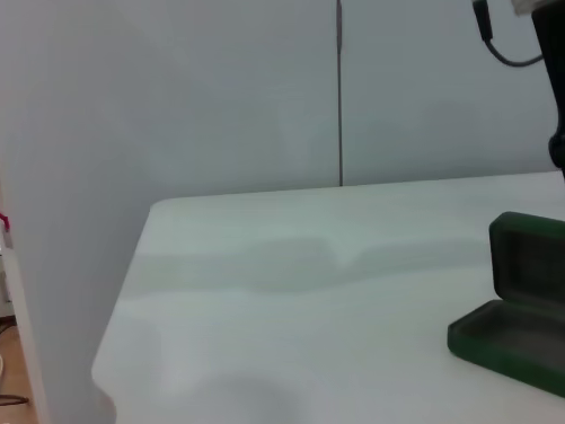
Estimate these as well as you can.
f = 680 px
Looking through the camera, the spot at pixel (535, 55) is about 32 in away.
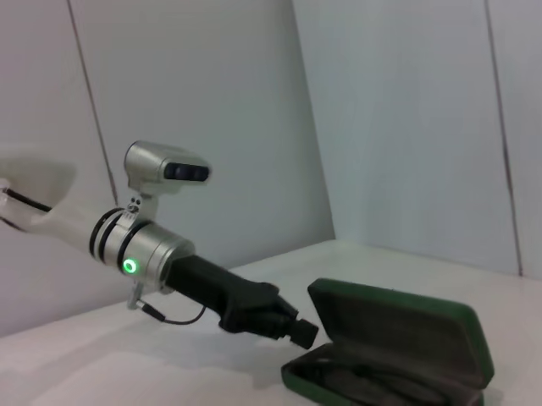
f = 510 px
Looking through the camera, the spot at pixel (511, 296) is about 22 in away.
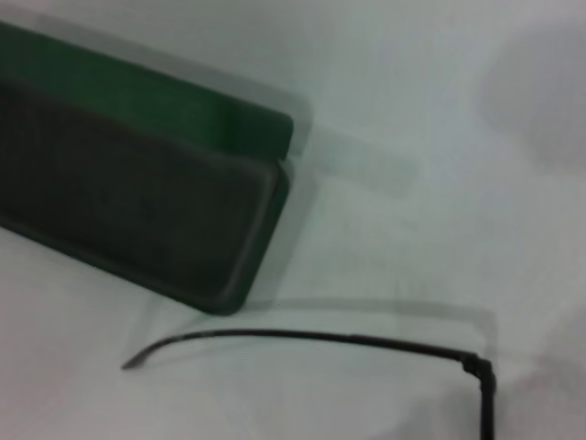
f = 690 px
Looking through the camera, the spot at pixel (143, 103) is about 8 in away.
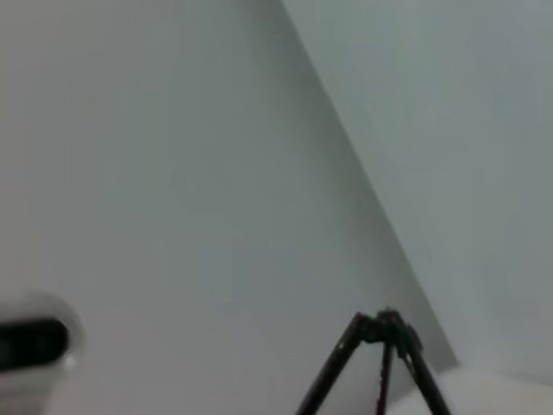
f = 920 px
Looking through the camera, the spot at pixel (131, 354) is about 31 in away.
